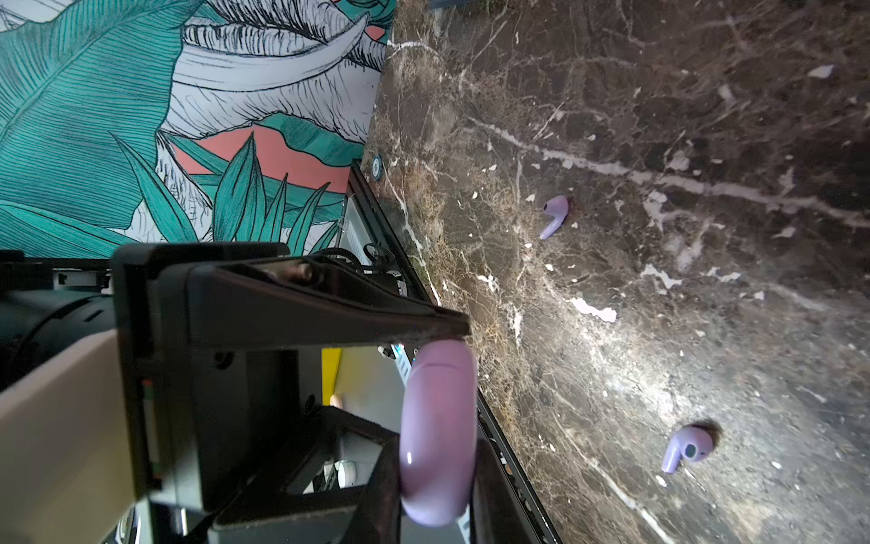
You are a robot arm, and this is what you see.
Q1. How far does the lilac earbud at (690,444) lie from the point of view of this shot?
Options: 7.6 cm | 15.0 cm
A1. 15.0 cm

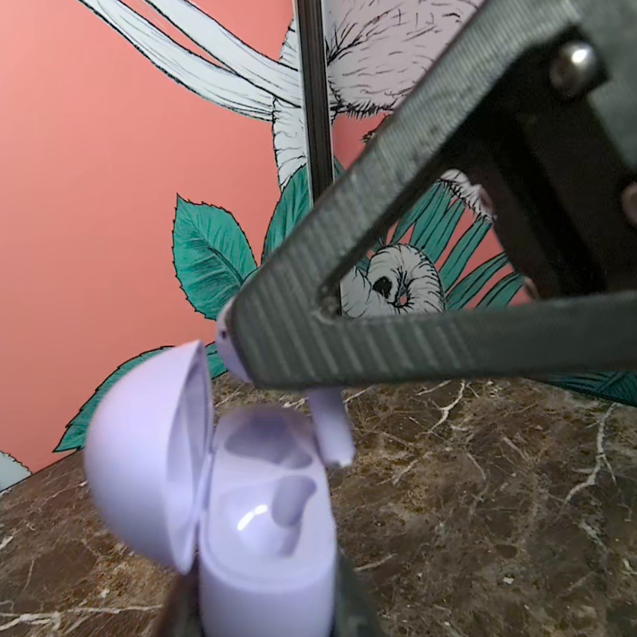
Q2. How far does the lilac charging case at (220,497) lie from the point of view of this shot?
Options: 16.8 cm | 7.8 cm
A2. 7.8 cm

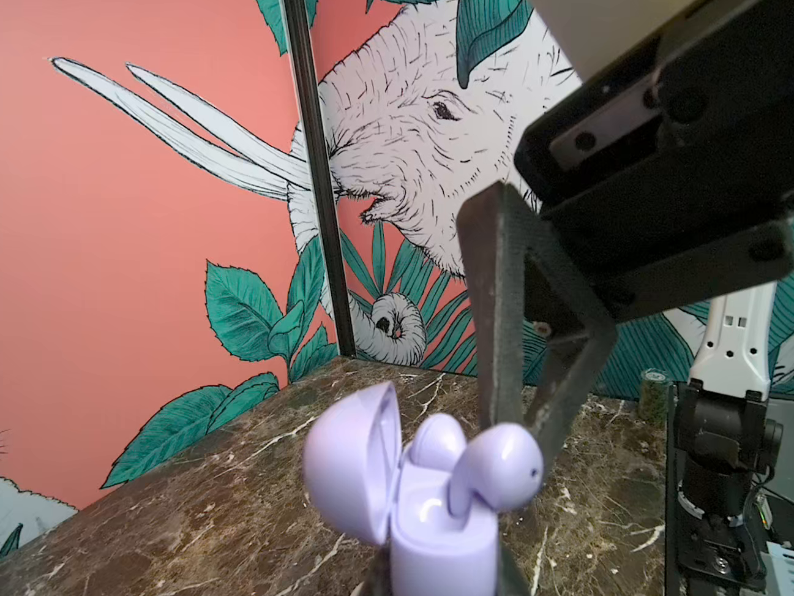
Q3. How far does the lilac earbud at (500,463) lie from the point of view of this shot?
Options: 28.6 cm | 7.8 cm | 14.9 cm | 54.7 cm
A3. 7.8 cm

